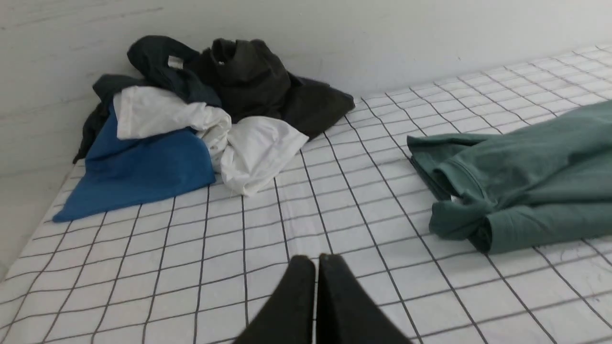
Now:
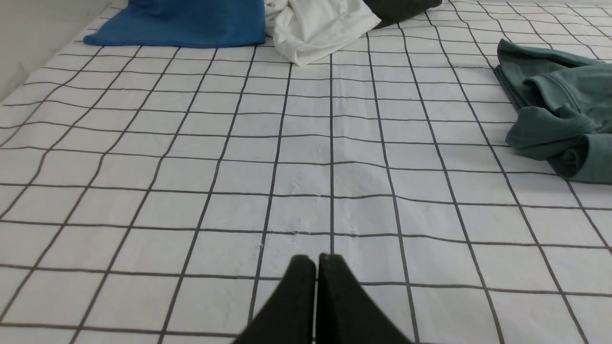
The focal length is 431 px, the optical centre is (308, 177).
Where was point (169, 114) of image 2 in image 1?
[143, 277]
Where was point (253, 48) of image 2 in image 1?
[206, 189]
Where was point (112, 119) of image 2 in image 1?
[94, 295]
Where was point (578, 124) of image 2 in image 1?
[479, 208]
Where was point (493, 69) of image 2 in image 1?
[409, 159]
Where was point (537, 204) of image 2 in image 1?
[466, 284]
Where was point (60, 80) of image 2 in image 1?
[38, 268]
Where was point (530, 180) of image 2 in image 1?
[457, 262]
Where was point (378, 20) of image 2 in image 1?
[307, 137]
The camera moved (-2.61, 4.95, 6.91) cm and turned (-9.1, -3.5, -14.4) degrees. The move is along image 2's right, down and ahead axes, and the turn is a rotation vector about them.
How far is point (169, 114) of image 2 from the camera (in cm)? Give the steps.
In image 1: (143, 277)
Lens distortion: small
With the camera's turn undone = (143, 277) rotated by (9.1, 3.5, 14.4) degrees = (164, 167)
Disparity in y = 167 - 114 = 53 px
Pixels from centre = 167 - 177 = -10 px
Depth = (focal length × move down - pixels from centre × move ahead) / disparity = (431 × 4.95 - (-10) × 6.91) / 53 = (2133.45 - (-69.1)) / 53 = 2202.55 / 53 = 41.6 cm
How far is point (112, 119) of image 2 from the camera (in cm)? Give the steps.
In image 1: (94, 295)
Lens distortion: small
With the camera's turn undone = (94, 295) rotated by (9.1, 3.5, 14.4) degrees = (117, 172)
Disparity in y = 172 - 119 = 53 px
Pixels from centre = 172 - 177 = -5 px
Depth = (focal length × move down - pixels from centre × move ahead) / disparity = (431 × 4.95 - (-5) × 6.91) / 53 = (2133.45 - (-34.55)) / 53 = 2168 / 53 = 40.9 cm
